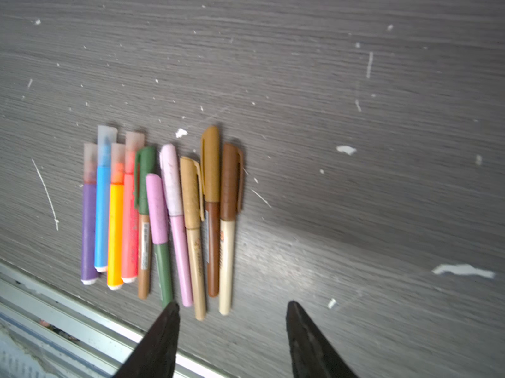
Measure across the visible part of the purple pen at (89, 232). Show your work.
Actual span ≈ 13.2 cm
Edge pixels: (89, 143), (89, 284)
Apparent span = 284 − 143 = 141 px
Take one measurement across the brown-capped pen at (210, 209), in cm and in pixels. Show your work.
Actual span ≈ 13.6 cm
Edge pixels: (210, 126), (211, 297)
Apparent span = √((211 − 210)² + (297 − 126)²) = 171 px
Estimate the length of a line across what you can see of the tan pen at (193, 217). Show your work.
Actual span ≈ 13.5 cm
Edge pixels: (189, 159), (202, 319)
Apparent span = √((202 − 189)² + (319 − 159)²) = 161 px
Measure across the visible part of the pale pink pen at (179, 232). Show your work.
Actual span ≈ 13.7 cm
Edge pixels: (166, 144), (190, 306)
Apparent span = √((190 − 166)² + (306 − 144)²) = 164 px
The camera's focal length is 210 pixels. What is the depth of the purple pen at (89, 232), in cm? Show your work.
Depth = focal length × actual span ÷ apparent span = 210 × 13.2 ÷ 141 = 19.7 cm
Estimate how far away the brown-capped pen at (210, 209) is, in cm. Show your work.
Depth = focal length × actual span ÷ apparent span = 210 × 13.6 ÷ 171 = 16.7 cm
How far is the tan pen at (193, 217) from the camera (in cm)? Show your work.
Depth = focal length × actual span ÷ apparent span = 210 × 13.5 ÷ 161 = 17.6 cm
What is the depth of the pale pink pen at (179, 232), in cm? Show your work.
Depth = focal length × actual span ÷ apparent span = 210 × 13.7 ÷ 164 = 17.5 cm
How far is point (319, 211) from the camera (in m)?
0.167
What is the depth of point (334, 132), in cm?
16.0
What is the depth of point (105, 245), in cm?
20.6
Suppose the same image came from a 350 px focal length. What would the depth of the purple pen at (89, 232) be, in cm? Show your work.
Depth = focal length × actual span ÷ apparent span = 350 × 13.2 ÷ 141 = 32.8 cm
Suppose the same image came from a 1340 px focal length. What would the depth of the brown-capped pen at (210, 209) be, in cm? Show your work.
Depth = focal length × actual span ÷ apparent span = 1340 × 13.6 ÷ 171 = 106.6 cm
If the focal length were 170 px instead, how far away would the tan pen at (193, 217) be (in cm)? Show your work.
Depth = focal length × actual span ÷ apparent span = 170 × 13.5 ÷ 161 = 14.3 cm
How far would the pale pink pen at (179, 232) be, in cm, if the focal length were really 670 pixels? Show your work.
Depth = focal length × actual span ÷ apparent span = 670 × 13.7 ÷ 164 = 56.0 cm
